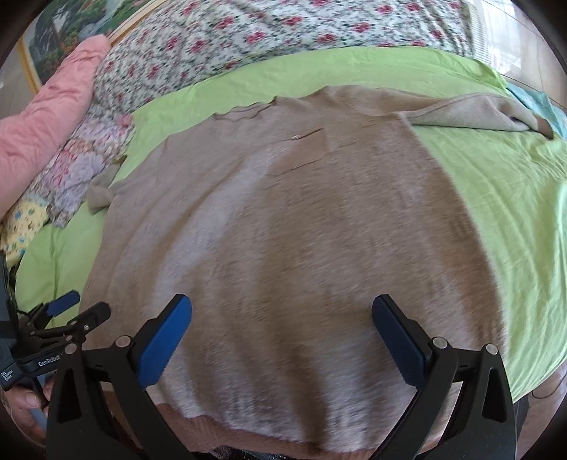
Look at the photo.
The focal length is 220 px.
Where along the depth axis is the spot at (301, 46), counting from the camera?
1) 405 mm 2) 604 mm 3) 1339 mm 4) 899 mm

1) 405 mm

Where along the depth axis is the spot at (357, 261), counting from the camera?
1) 472 mm 2) 207 mm 3) 312 mm 4) 137 mm

4) 137 mm

Where along the depth axis is the spot at (339, 367), counting from the camera?
1) 99 mm 2) 193 mm 3) 51 mm

1) 99 mm

Where along the depth axis is the spot at (302, 192), counting from the camera?
1) 122 mm 2) 204 mm

2) 204 mm

Where along the depth axis is the spot at (249, 321), counting from the camera?
1) 296 mm 2) 139 mm 3) 31 mm 4) 65 mm

2) 139 mm

Where along the depth axis is the spot at (281, 335), counting from the camera?
1) 124 mm 2) 71 mm

1) 124 mm

Checking: how far is the spot at (365, 170) from my camera right now?
1) 33 mm 2) 59 mm 3) 188 mm 4) 105 mm

3) 188 mm

Based on this photo, what's the distance between the spot at (249, 321) and the spot at (357, 261)?
1) 41 mm 2) 166 mm 3) 82 mm

3) 82 mm

